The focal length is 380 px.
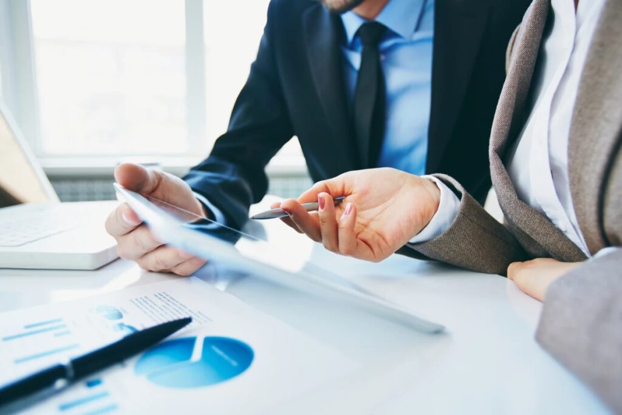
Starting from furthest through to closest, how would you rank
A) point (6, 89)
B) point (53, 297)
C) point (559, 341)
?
point (6, 89), point (53, 297), point (559, 341)

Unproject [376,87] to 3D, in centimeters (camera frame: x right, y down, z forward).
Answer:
(14, -25, 81)

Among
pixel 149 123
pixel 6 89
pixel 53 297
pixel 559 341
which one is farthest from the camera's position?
pixel 149 123

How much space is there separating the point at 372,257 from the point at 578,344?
237 millimetres

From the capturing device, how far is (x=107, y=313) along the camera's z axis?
0.30m

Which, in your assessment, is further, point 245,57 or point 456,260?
point 245,57

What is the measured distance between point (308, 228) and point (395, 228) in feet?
0.33

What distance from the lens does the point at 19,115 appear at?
5.08 ft

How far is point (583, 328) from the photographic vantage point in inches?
8.0

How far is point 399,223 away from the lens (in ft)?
1.46

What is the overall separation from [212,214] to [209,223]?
254mm

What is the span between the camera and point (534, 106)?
45 cm

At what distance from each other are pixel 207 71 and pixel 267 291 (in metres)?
1.64

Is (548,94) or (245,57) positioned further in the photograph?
(245,57)

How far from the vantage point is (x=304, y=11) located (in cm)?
92

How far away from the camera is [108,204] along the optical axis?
0.82 meters

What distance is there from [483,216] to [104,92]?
172cm

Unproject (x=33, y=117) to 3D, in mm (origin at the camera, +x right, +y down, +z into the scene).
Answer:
(-1143, -371, 1570)

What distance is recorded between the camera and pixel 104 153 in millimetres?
1697

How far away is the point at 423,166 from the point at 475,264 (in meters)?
0.45

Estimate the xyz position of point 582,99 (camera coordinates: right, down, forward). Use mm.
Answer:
(193, -77, 270)

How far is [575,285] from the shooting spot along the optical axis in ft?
0.71

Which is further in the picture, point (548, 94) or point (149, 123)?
point (149, 123)
